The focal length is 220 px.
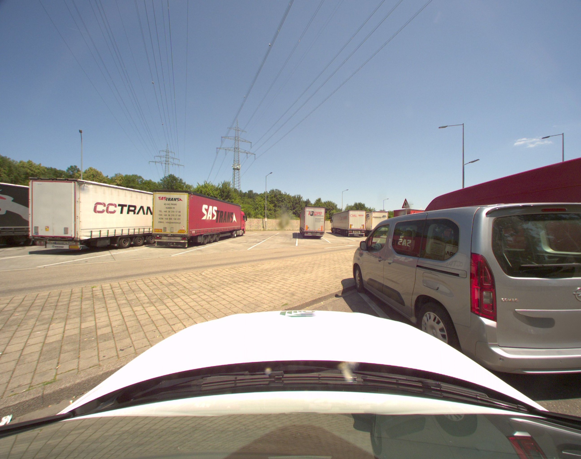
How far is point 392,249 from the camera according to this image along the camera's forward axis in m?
4.00

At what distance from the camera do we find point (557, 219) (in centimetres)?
208

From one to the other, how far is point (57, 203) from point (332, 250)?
50.5ft

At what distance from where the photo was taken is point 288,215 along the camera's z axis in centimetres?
5806

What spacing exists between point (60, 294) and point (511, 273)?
7.40 meters

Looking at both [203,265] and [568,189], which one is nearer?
[568,189]

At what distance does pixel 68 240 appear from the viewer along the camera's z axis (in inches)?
451

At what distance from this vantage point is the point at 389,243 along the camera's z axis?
146 inches

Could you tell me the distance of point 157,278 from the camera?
19.5 feet

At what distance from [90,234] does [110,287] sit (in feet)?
33.0

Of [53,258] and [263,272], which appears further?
[53,258]

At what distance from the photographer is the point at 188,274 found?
6437 mm

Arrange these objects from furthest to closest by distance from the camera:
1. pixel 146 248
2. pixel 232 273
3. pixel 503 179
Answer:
pixel 146 248
pixel 232 273
pixel 503 179

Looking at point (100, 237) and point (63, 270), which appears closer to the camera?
point (63, 270)

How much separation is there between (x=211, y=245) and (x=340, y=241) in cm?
1351

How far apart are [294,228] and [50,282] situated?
49444 millimetres

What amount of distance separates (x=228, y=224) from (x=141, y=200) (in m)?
8.63

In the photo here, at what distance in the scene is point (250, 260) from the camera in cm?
1016

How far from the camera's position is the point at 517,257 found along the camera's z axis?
83.9 inches

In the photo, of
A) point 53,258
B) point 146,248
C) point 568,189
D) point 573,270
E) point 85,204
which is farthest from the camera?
point 146,248

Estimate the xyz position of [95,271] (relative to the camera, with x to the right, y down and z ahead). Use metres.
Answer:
(-7.10, 1.52, 7.76)

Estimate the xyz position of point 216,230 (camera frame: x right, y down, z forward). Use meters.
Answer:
(-7.29, 0.17, 20.30)

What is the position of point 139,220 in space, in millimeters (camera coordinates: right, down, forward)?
(-11298, -530, 15810)
